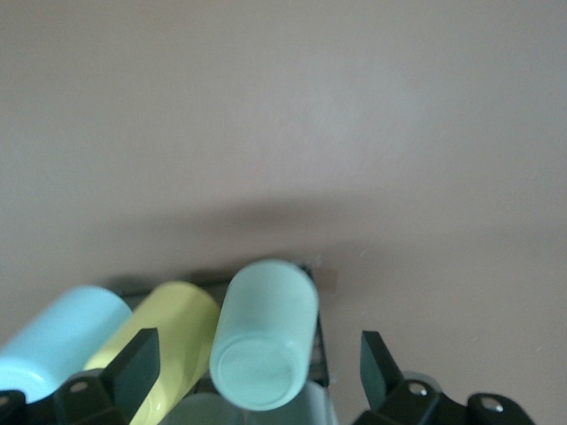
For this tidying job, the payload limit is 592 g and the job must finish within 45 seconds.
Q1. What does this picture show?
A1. It shows a robot gripper's black fingers near a row of pastel cup-like cylinders in front of a plain pale surface.

Q2. In this image, is the pale mint-green matte tumbler at <264, 333> less than 16 mm from the tips of the fingers?
A2. no

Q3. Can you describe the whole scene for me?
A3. Smooth cylinders that look like plastic cups lie side by side near the bottom of the view, in light blue, yellow and pale mint green, with greyish-green shapes partly visible below them. A dark frame shows behind them, against a plain pale surface with a soft shadow. Two black gripper fingers reach in from the bottom edge.

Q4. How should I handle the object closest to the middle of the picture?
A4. Grip it gently around its rounded sides so it doesn't slip or get squashed.

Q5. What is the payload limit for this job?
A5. 592 g

